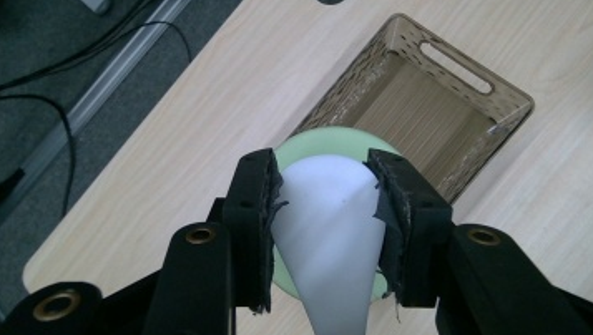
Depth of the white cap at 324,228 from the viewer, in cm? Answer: 9.3 cm
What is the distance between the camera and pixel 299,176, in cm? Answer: 11.1 cm
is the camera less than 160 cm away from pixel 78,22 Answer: yes
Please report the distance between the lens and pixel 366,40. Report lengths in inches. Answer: 16.8 in
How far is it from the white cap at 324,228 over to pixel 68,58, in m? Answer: 1.434 m
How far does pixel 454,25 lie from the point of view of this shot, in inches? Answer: 16.2 in
